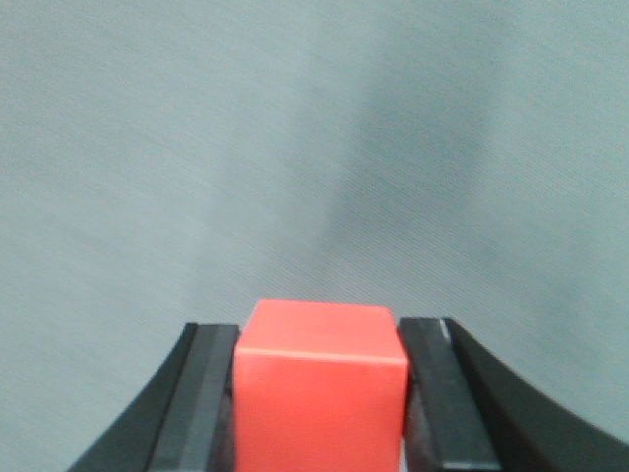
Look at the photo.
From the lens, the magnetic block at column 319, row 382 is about 4 inches away.
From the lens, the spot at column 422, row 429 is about 3 inches away.
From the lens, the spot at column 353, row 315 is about 5 inches away.
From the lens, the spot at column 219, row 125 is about 9 inches away.
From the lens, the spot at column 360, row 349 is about 4 inches away.
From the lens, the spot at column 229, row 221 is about 9 inches away.
